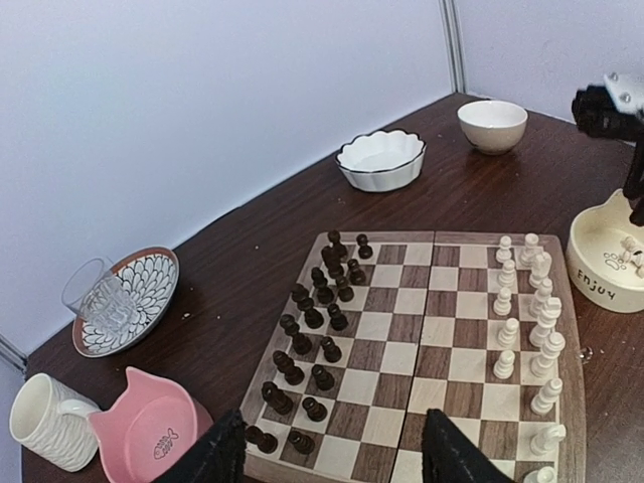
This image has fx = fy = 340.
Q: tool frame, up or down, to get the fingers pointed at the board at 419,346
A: Down
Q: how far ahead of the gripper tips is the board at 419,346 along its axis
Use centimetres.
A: Approx. 15.6 cm
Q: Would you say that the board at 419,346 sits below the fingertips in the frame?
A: No
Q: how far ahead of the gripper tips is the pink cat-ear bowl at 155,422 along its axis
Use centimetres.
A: Approx. 12.9 cm
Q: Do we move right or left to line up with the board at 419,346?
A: Right
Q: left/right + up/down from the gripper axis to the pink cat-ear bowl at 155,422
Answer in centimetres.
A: 18.9 cm left; 19.9 cm down
